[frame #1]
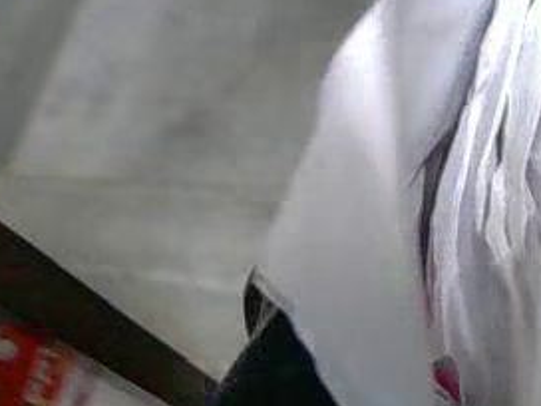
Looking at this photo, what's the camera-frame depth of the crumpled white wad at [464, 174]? Depth: 3.3in.
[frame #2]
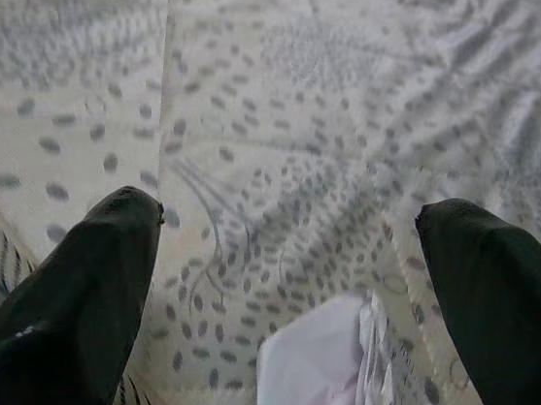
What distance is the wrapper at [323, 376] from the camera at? Depth: 4.9in.
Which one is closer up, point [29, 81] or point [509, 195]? Closer: point [29, 81]
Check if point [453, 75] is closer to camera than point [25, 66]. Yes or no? No
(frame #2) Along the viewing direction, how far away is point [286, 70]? Depth: 8.7in.
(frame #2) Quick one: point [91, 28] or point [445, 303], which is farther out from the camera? I'd go with point [91, 28].
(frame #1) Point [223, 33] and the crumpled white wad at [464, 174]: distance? Roughly 34.1in.
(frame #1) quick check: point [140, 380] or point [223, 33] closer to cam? Looks like point [140, 380].
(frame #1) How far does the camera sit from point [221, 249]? Roughly 31.8in.
